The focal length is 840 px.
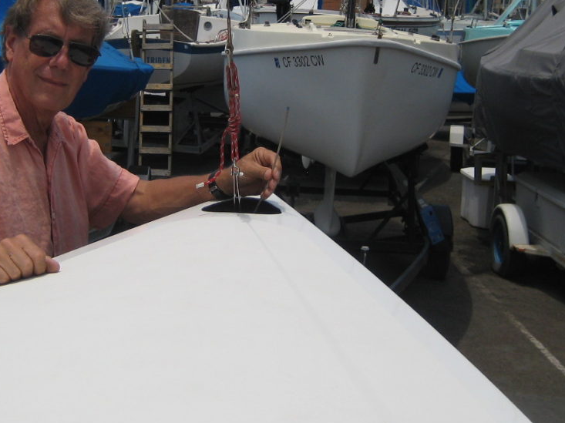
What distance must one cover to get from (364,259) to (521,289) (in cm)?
165

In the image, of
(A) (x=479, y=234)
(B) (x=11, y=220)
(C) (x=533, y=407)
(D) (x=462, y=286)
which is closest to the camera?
(B) (x=11, y=220)

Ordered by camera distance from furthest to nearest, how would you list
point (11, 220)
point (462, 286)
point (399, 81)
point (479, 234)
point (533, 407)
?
point (479, 234), point (462, 286), point (399, 81), point (533, 407), point (11, 220)

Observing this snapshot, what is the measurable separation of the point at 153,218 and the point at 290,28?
5335mm

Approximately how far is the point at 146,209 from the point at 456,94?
45.1 ft

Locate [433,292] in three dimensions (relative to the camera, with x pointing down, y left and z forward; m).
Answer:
(0.77, -1.44, 8.29)

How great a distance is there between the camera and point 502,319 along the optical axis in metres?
7.70

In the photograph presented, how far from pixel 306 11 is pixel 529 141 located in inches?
335

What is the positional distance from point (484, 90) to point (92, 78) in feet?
13.6

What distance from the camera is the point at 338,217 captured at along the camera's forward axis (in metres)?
8.07

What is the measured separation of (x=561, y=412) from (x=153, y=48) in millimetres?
9003

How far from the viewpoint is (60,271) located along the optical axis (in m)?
1.92

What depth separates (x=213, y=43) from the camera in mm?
14759

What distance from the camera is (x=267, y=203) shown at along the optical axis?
2.55 metres

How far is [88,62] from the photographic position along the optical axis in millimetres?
2501

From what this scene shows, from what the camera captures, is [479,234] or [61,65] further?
[479,234]

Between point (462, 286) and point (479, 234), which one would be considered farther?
point (479, 234)

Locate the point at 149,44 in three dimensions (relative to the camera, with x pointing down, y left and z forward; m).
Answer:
(-2.62, 2.09, 12.91)

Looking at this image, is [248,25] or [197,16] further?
[197,16]

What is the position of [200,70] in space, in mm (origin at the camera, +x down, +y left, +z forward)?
(-2438, 1425, 14326)

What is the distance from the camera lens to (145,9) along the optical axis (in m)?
16.5

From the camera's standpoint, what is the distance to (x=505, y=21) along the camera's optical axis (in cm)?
2067

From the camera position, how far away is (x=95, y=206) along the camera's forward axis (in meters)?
2.89
